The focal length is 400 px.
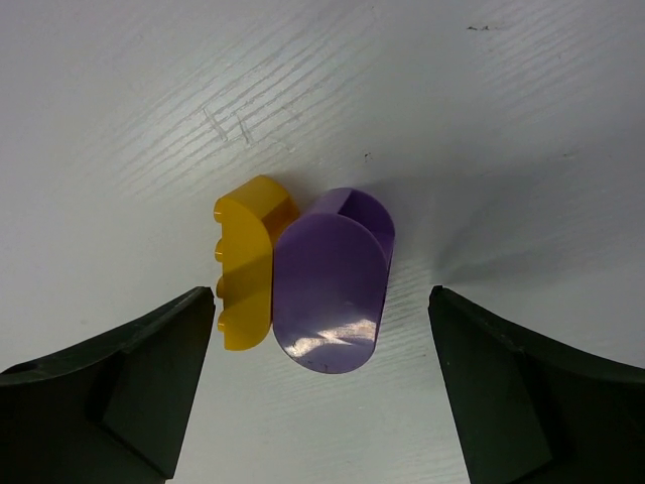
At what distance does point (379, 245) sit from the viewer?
0.410 ft

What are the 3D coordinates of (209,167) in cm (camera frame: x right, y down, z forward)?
(-4.5, -3.0, 16.3)

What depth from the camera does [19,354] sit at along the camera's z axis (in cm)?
24.8

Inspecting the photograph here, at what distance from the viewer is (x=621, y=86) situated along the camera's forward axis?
0.385 feet

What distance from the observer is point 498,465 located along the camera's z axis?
91mm

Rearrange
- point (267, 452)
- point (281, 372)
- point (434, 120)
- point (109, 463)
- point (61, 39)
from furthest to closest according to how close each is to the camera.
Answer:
point (267, 452) > point (281, 372) > point (61, 39) > point (434, 120) > point (109, 463)

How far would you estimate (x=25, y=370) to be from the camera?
0.074 metres

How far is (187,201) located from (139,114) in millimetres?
40

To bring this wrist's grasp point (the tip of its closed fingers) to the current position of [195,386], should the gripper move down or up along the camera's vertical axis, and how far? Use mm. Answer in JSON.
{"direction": "down", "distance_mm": 28}

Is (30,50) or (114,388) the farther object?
(30,50)

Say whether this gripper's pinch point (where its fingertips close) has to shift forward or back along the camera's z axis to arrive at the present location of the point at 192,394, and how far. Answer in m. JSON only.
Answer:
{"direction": "back", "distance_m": 0.020}

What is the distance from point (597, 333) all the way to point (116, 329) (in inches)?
6.45

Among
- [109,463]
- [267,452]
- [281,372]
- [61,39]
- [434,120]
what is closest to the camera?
[109,463]

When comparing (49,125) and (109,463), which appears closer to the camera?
(109,463)

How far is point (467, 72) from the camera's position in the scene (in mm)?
127

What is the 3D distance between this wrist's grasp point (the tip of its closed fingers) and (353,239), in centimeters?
3.4

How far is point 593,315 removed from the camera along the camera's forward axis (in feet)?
0.477

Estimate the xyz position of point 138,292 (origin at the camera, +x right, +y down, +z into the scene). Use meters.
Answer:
(-0.092, 0.027, 0.201)

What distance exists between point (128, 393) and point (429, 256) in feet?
0.364

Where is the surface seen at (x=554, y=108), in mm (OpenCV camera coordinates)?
(74, -42, 124)

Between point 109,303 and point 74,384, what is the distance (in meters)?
0.157

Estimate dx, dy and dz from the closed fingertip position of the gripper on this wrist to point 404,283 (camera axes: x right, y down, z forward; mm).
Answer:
(34, -3, 11)

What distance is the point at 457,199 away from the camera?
142 millimetres

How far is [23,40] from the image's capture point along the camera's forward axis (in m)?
0.163

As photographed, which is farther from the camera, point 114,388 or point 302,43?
point 302,43

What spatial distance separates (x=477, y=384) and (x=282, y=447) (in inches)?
5.91

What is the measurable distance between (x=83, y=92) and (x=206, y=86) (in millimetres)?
58
